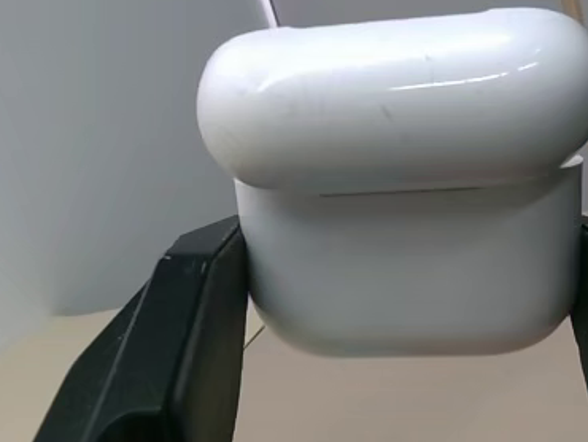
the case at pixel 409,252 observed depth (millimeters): 83
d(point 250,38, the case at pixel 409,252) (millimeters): 34
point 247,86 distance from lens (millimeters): 71
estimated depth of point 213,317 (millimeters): 74
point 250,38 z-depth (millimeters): 78
